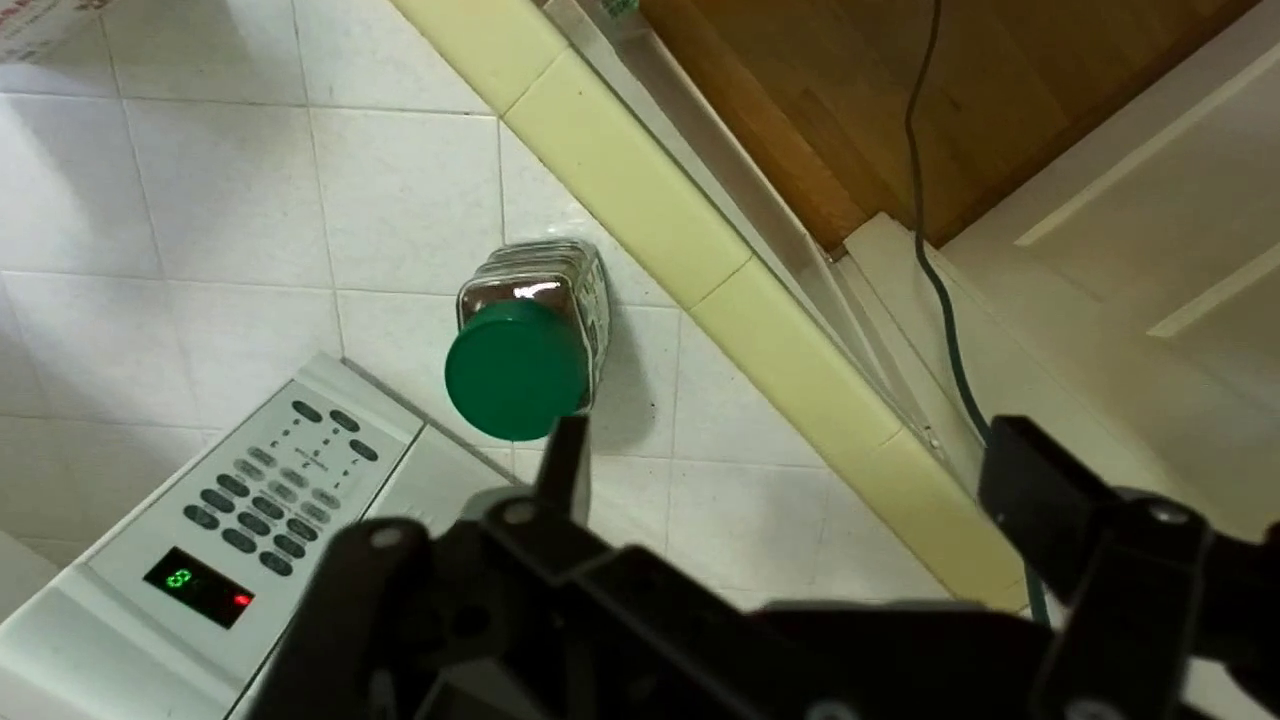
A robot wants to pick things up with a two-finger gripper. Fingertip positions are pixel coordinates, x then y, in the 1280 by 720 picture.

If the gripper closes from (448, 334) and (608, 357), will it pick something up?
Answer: Yes

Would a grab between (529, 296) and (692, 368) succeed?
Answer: No

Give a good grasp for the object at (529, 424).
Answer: [[442, 353], [610, 338]]

